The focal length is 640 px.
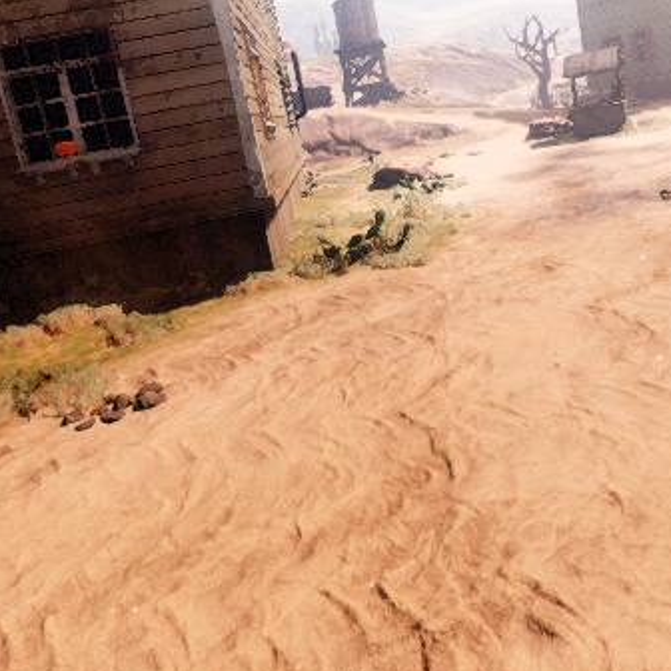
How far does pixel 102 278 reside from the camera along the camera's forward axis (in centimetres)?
805

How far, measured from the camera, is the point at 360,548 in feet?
9.49

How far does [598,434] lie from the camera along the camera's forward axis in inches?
130

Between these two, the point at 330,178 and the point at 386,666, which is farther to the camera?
the point at 330,178

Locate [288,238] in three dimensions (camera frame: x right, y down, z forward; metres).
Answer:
(-0.76, -1.66, 10.57)

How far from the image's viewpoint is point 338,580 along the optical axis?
9.08ft

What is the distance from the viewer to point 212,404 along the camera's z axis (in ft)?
15.5

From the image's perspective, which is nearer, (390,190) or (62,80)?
(62,80)

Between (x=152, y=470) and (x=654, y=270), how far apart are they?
14.1 feet

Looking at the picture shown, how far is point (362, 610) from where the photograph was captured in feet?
8.56

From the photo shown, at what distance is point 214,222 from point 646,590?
6597 mm

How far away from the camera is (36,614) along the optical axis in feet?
10.1

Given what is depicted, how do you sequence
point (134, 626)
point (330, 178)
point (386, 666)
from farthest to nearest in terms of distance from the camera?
1. point (330, 178)
2. point (134, 626)
3. point (386, 666)

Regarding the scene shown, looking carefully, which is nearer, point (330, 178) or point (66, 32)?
point (66, 32)

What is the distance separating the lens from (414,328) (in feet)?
17.3

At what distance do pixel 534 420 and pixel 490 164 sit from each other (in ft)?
42.4

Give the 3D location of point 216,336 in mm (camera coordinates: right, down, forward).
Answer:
(-1110, -44, 6273)

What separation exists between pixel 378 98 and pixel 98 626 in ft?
137

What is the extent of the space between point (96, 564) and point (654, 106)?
27.0m

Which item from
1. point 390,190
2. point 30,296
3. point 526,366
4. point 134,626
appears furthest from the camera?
point 390,190

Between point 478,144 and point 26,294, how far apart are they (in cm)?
1746

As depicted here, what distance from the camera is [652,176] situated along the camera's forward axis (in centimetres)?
950

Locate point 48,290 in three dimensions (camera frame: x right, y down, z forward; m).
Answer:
(-3.53, -0.63, 8.23)
